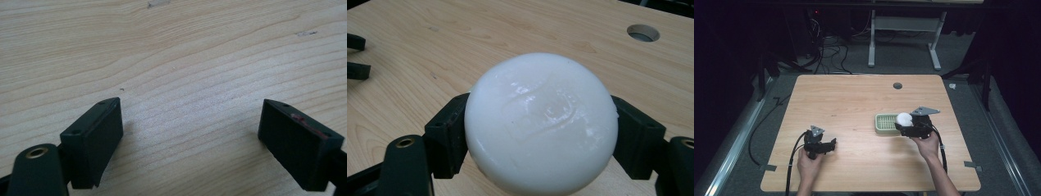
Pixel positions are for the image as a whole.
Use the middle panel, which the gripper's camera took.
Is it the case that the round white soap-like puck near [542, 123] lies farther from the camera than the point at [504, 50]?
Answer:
Nope
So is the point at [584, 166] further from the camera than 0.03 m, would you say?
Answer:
Yep
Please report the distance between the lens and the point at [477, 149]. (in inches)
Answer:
2.7 in
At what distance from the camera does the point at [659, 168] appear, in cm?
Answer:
6.6 cm
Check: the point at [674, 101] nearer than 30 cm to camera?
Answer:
Yep
